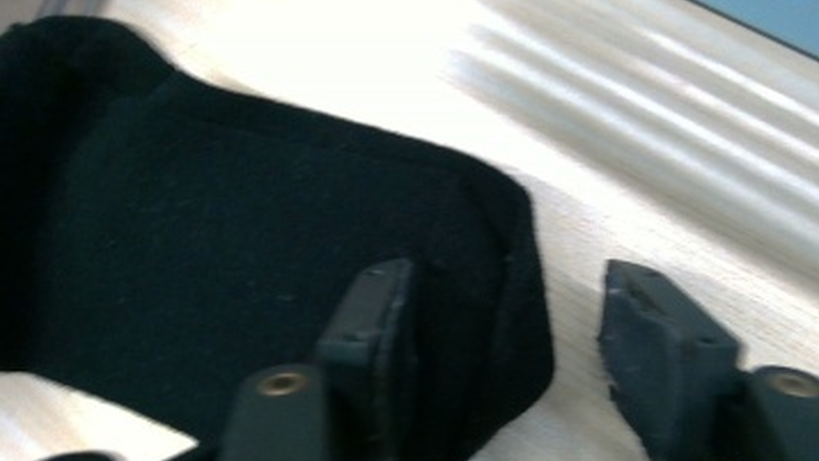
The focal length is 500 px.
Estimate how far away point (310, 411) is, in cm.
6.3
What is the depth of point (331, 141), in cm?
11.9
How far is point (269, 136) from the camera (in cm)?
12.3
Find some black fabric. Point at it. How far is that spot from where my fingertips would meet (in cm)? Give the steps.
Where the fingertips would meet: pixel (502, 296), depth ~ 11.2 cm
Black fabric: pixel (191, 205), depth ~ 12.5 cm
Forward = object depth - fingertip depth = 12.5 - 11.2 = 1.3 cm
Right of the fingertips ~ -7.7 cm
Down from the fingertips ~ -2.2 cm
Distance = sqrt(forward**2 + right**2 + down**2) = sqrt(1.3**2 + (-7.7)**2 + (-2.2)**2) = 8.1 cm
